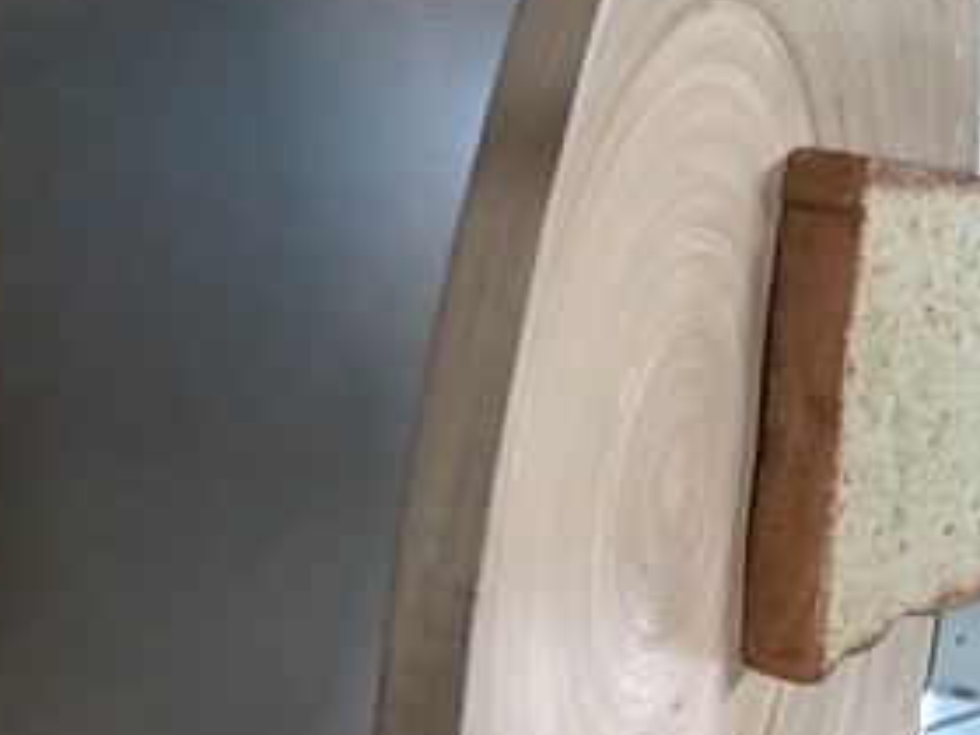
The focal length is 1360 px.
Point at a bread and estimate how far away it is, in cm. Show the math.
Pixel: (932, 295)
Edges: (901, 617), (944, 178)
Apparent size = √((944 − 901)² + (617 − 178)²) = 441 px
Real size ≈ 10.5 cm
Depth = focal length × real size / apparent size = 1360 × 10.5 / 441 = 32.4 cm
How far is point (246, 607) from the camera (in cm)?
31.9
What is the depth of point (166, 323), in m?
0.270
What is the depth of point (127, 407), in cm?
26.2
